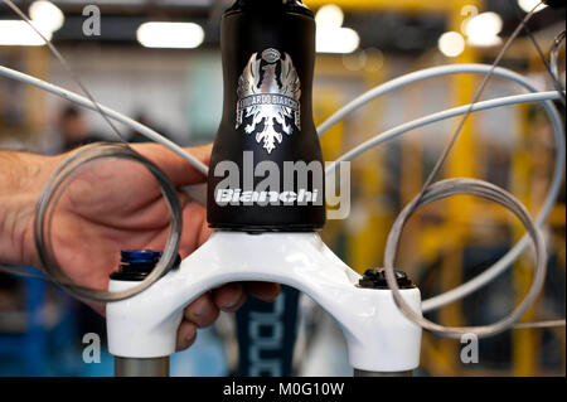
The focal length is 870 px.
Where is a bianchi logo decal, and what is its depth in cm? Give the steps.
Pixel: (269, 98)
Opposite edges: (269, 153), (270, 49)
Span in pixels = √((270 - 269)² + (153 - 49)²) = 104 px
Physical span ≈ 5.8 cm
Distance from the camera = focal length · physical span / span in pixels = 870 · 5.8 / 104 = 48.5 cm
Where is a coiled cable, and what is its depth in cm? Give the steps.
Pixel: (485, 194)
Opposite edges: (458, 179), (476, 335)
Span in pixels = √((476 - 458)² + (335 - 179)²) = 157 px
Physical span ≈ 8.2 cm
Distance from the camera = focal length · physical span / span in pixels = 870 · 8.2 / 157 = 45.4 cm
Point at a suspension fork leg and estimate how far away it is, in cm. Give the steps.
Pixel: (141, 367)
Opposite edges: (115, 367), (168, 367)
Span in pixels = 168 - 115 = 53 px
Physical span ≈ 3.1 cm
Distance from the camera = focal length · physical span / span in pixels = 870 · 3.1 / 53 = 50.9 cm
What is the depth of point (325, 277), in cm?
48.9
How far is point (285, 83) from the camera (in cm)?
48.5
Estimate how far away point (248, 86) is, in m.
0.486
